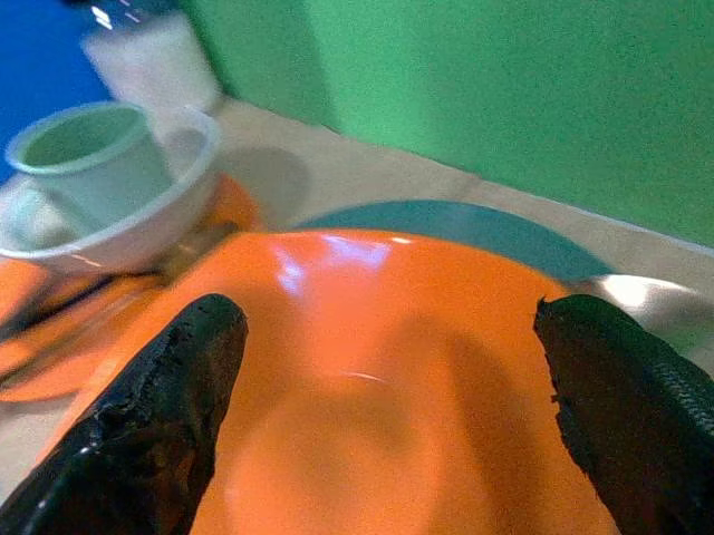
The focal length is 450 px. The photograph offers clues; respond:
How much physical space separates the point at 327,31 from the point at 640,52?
0.187 meters

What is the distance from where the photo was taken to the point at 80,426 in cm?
6.0

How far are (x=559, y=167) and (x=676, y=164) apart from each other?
2.01 inches

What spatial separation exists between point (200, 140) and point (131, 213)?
66mm

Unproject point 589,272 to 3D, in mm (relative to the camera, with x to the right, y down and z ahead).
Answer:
(116, 4, 223)

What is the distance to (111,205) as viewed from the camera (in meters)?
0.258

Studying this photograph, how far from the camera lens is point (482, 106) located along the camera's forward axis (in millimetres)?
237

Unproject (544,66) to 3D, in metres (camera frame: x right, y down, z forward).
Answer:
(0.084, -0.088, 0.199)

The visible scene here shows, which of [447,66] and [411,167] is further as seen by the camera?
[411,167]

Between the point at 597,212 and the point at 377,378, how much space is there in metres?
0.138

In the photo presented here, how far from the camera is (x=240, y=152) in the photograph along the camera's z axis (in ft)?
1.260

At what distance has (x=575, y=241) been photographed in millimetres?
236

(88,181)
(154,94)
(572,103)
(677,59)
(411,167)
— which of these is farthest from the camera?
(154,94)

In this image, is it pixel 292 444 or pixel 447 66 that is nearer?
pixel 292 444

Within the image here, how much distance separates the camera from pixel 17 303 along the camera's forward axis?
1.001 ft

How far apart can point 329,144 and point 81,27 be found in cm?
24.3

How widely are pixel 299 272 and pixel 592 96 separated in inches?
5.82

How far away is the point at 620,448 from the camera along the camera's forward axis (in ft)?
0.237

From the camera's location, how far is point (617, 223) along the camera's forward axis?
0.234m

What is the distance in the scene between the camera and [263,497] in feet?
0.590

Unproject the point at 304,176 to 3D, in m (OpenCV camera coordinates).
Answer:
(-0.039, -0.066, 0.342)

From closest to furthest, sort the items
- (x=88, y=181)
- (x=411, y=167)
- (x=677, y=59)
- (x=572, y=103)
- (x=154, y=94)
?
(x=677, y=59), (x=572, y=103), (x=88, y=181), (x=411, y=167), (x=154, y=94)

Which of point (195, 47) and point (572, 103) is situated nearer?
point (572, 103)
